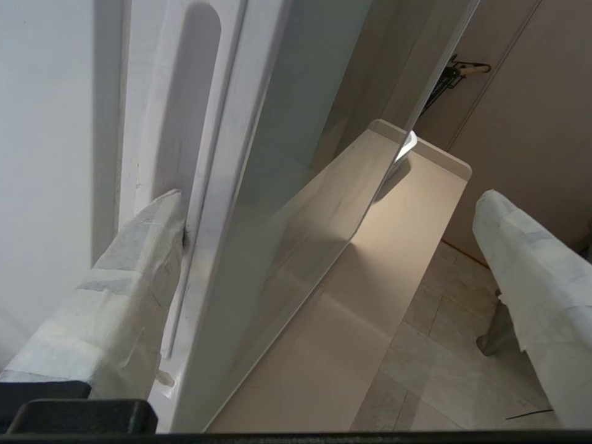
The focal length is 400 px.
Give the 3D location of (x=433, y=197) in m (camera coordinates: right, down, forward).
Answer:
(0.262, -0.047, 0.769)

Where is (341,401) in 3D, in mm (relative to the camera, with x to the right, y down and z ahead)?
(42, 167, 376)

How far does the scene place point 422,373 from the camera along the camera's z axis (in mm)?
1577

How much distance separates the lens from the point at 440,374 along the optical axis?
1.613 m

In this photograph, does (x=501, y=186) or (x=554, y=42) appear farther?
(x=501, y=186)

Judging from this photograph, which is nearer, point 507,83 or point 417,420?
point 417,420

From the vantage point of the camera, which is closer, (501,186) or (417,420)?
(417,420)

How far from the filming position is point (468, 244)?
2106 millimetres

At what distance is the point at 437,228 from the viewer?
0.677 meters

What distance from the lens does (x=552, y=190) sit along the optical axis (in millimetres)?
1790

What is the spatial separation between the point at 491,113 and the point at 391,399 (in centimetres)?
127.5

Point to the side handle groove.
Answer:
(181, 110)

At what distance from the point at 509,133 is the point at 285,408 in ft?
5.894

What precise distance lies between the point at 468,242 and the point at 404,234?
5.375ft

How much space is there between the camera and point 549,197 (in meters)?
1.808

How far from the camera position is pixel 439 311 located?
6.100ft

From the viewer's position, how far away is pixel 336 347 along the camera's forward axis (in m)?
0.421

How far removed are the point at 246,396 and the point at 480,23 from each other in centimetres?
179.0
